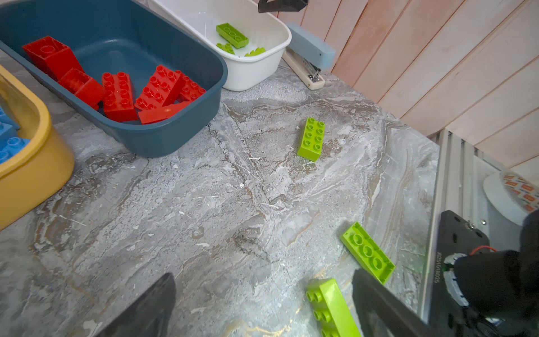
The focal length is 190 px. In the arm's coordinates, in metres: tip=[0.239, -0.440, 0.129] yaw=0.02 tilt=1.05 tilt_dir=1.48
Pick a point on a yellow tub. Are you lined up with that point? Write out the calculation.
Yellow tub: at (42, 156)
Where the gripper would land if it went straight down: (239, 293)
Error right in the image ≈ -0.179 m
Error up in the image ≈ 0.092 m
Image right, in the arm's axes = (cos(yaw), sin(yaw)) = (cos(0.02), sin(0.02)) = (1.000, 0.020)
Image up, in the arm's axes = (-sin(yaw), cos(yaw)) = (-0.020, 1.000)
Move = error right * image right + error up * image up = -0.179 * (1.000, 0.020) + 0.092 * (-0.020, 1.000) = (-0.181, 0.088) m
New position = tip + move = (0.239, -0.440) + (-0.181, 0.088) = (0.058, -0.352) m
Length of the move = sqrt((-0.181)^2 + 0.088^2) = 0.201 m
Lined up (within 0.02 m)? 0.201 >= 0.02, so no
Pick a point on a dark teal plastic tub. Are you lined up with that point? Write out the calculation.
Dark teal plastic tub: at (116, 36)
Where the gripper would land if it went straight down: (239, 293)
Error right in the image ≈ -0.224 m
Error up in the image ≈ 0.335 m
Image right, in the arm's axes = (cos(yaw), sin(yaw)) = (cos(0.02), sin(0.02)) = (1.000, 0.020)
Image up, in the arm's axes = (-sin(yaw), cos(yaw)) = (-0.020, 1.000)
Move = error right * image right + error up * image up = -0.224 * (1.000, 0.020) + 0.335 * (-0.020, 1.000) = (-0.231, 0.331) m
New position = tip + move = (0.239, -0.440) + (-0.231, 0.331) = (0.008, -0.109) m
Length of the move = sqrt((-0.231)^2 + 0.331^2) = 0.404 m
Lined up (within 0.02 m)? 0.404 >= 0.02, so no
